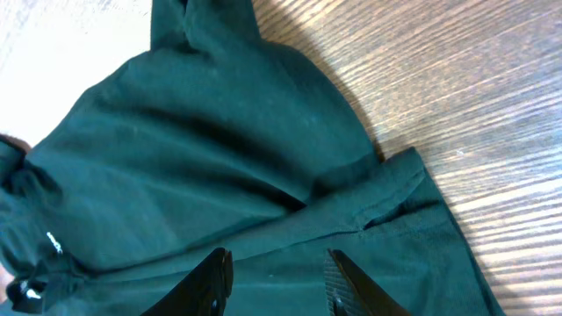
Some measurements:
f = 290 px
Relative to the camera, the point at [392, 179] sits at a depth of 152 millimetres.
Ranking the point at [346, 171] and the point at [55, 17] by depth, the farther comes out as the point at [55, 17].
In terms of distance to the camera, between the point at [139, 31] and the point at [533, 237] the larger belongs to the point at [139, 31].
